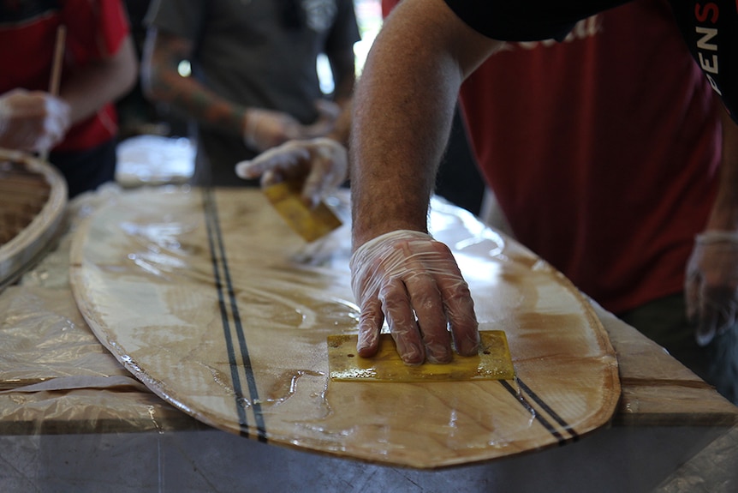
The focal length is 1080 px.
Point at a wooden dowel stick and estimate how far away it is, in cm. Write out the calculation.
Position in the image: (56, 70)
Edges: (44, 159), (62, 24)
Size in the image = √((62 − 44)² + (159 − 24)²) = 136 px
True size ≈ 18.3 cm
Depth = focal length × true size / size in the image = 1080 × 18.3 / 136 = 145.3 cm
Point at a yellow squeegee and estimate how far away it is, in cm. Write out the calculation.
Position in the image: (425, 371)
Edges: (328, 361), (511, 361)
Size in the image = 511 − 328 = 183 px
True size ≈ 14.9 cm
Depth = focal length × true size / size in the image = 1080 × 14.9 / 183 = 87.9 cm
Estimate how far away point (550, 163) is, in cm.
133.2
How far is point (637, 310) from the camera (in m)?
1.259
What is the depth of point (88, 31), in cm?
160.3
